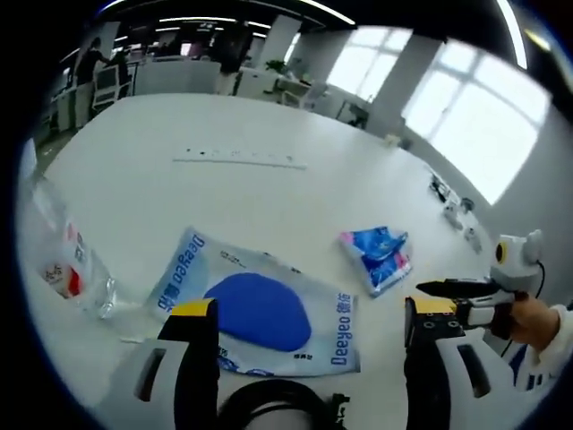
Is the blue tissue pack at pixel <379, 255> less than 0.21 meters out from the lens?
No

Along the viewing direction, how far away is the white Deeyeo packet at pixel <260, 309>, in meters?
0.170 meters

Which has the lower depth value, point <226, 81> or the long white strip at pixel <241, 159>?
The long white strip at pixel <241, 159>

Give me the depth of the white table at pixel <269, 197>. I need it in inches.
12.1 inches

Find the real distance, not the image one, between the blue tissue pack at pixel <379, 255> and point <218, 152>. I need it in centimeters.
35.3 centimeters

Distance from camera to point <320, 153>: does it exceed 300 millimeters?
Yes

